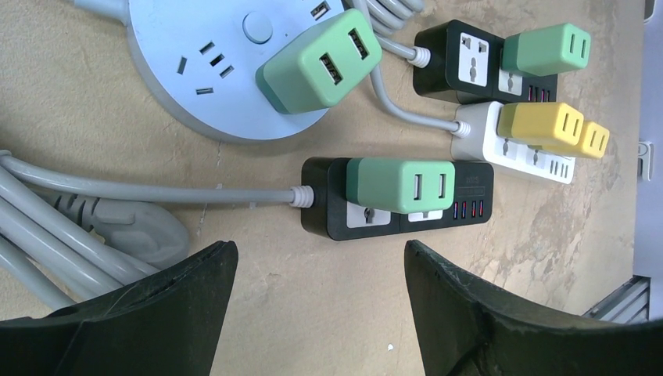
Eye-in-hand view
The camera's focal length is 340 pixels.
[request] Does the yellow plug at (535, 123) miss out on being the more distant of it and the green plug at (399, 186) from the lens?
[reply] no
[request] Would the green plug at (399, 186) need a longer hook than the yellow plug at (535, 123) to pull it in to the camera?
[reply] no
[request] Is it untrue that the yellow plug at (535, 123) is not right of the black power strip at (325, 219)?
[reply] yes
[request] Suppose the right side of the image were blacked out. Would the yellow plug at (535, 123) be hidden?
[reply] yes
